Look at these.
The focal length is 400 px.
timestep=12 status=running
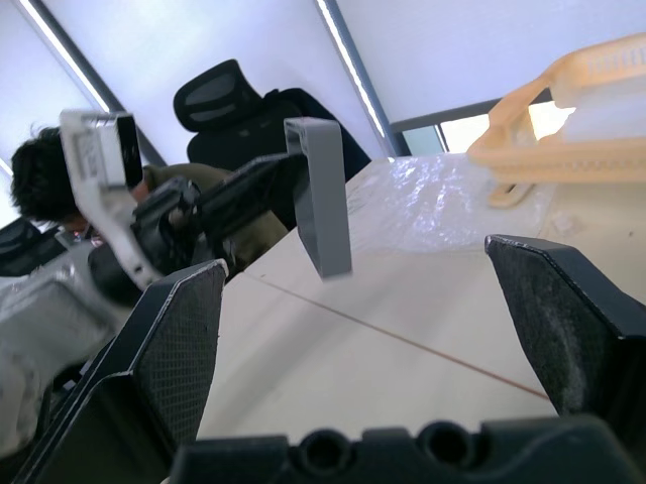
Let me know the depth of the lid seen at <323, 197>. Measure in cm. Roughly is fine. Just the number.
20

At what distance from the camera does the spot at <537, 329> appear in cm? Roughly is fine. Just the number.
8

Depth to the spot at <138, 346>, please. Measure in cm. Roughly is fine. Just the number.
6

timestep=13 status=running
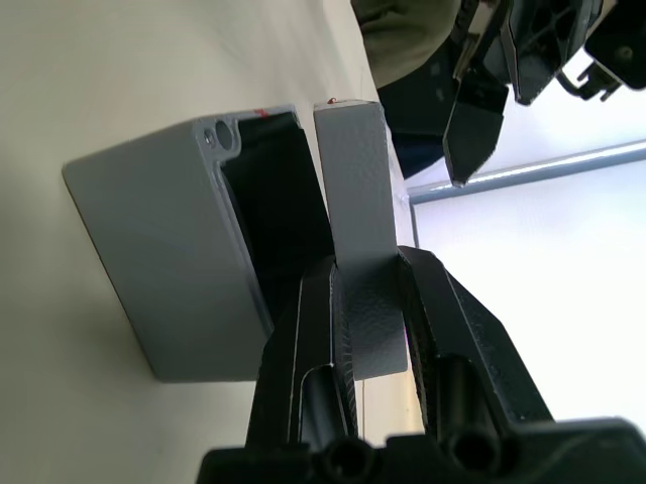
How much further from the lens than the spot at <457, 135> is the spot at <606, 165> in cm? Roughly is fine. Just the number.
89

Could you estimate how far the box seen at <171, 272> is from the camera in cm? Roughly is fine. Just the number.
11

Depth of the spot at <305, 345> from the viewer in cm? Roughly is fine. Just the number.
7

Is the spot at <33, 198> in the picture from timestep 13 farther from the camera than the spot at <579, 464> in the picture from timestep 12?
yes

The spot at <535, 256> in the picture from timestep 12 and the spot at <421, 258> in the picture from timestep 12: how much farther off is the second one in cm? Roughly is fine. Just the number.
41

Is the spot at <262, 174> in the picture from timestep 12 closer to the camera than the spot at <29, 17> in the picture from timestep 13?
no

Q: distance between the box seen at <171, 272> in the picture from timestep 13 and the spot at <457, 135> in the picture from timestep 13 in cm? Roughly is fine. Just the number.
15

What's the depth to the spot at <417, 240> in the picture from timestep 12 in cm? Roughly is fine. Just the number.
52

